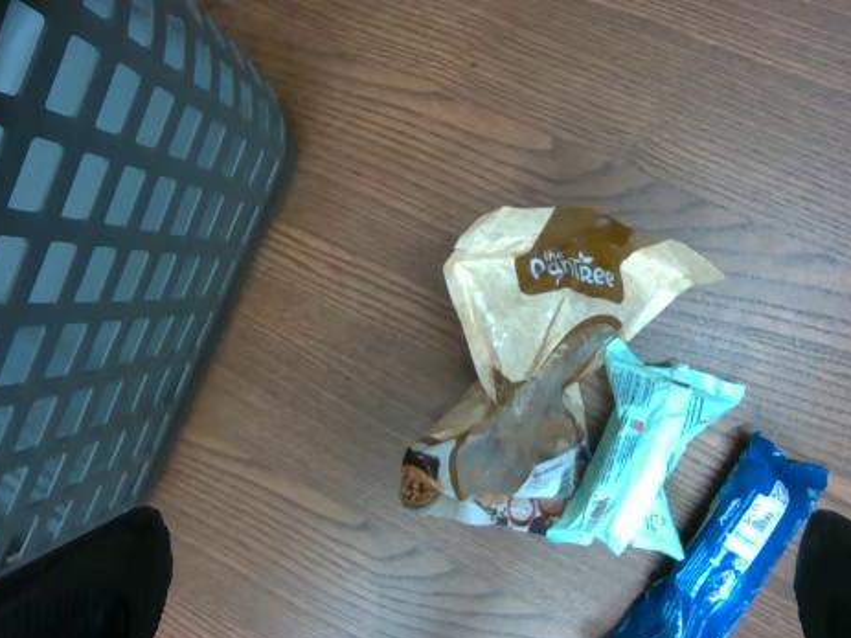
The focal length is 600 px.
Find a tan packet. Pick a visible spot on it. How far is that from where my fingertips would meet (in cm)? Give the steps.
Where the fingertips would meet: pixel (471, 546), depth ≈ 9.5 cm
Tan packet: pixel (561, 282), depth ≈ 31.2 cm
Ahead = object depth − fingertip depth = 31.2 − 9.5 = 21.7 cm
Right of the fingertips ≈ 4.5 cm
Down from the fingertips ≈ -6.1 cm
Straight-line distance = √(ahead² + right² + down²) = √(21.7² + 4.5² + (-6.1)²) = 23.0 cm
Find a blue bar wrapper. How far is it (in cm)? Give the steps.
Position in the image: (680, 624)
Edges: (690, 547), (756, 594)
Size in the image = √((756 − 690)² + (594 − 547)²) = 81 px
Actual size ≈ 4.4 cm
Distance = focal length × actual size ÷ size in the image = 600 × 4.4 ÷ 81 = 32.6 cm
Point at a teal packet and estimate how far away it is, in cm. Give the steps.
Position in the image: (671, 398)
Edges: (610, 548), (676, 366)
Size in the image = √((676 − 610)² + (548 − 366)²) = 194 px
Actual size ≈ 11.2 cm
Distance = focal length × actual size ÷ size in the image = 600 × 11.2 ÷ 194 = 34.6 cm
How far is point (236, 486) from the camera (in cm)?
42.5
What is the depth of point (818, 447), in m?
0.36
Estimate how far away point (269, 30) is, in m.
0.41
